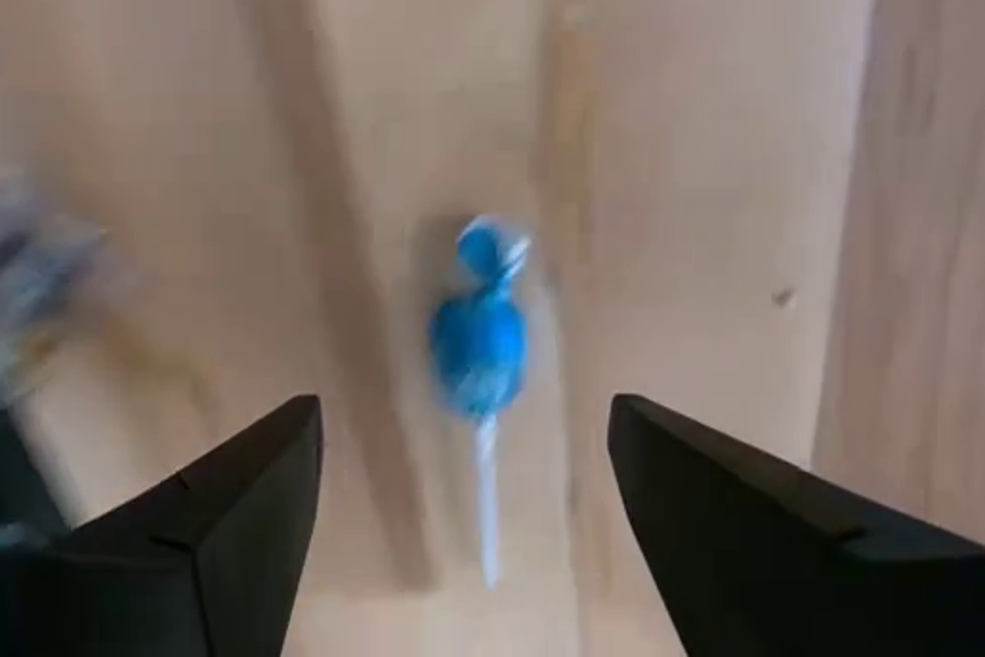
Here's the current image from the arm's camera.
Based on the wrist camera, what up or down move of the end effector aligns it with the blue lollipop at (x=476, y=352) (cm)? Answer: 0.5 centimeters up
